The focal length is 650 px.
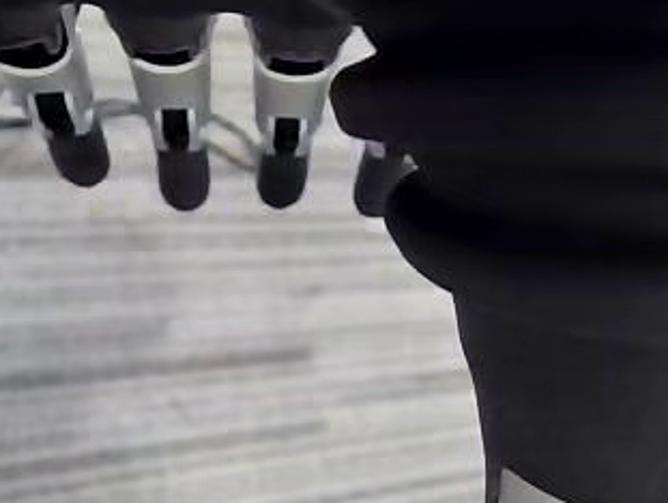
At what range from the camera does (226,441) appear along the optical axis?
537 mm

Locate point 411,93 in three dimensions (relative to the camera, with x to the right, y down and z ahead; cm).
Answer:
(0.8, -1.6, 7.1)

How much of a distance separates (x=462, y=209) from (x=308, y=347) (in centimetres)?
53.0

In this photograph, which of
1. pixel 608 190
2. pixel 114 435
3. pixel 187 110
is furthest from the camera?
pixel 114 435

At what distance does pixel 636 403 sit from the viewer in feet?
0.238

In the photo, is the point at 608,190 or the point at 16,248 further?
the point at 16,248

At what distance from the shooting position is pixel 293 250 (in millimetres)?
619

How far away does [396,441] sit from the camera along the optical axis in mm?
604

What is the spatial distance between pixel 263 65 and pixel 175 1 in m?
0.053

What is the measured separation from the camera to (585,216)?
0.216 ft

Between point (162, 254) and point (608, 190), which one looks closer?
point (608, 190)

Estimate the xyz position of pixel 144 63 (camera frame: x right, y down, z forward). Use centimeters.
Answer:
(-4.6, -4.5, 15.8)

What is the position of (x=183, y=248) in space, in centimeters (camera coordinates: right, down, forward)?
(-13.5, -0.2, 57.5)

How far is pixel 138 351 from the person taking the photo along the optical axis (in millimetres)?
529

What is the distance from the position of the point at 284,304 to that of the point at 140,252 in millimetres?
140

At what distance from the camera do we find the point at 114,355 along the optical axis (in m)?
0.520

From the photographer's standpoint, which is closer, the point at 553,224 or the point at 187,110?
the point at 553,224

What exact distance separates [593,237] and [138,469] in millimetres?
504

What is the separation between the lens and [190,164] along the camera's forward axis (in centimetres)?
19.5

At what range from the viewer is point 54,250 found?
524mm

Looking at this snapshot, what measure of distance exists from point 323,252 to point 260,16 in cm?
52.6

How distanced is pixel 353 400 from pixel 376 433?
37mm

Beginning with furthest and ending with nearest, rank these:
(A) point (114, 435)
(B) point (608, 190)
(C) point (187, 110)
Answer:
(A) point (114, 435), (C) point (187, 110), (B) point (608, 190)
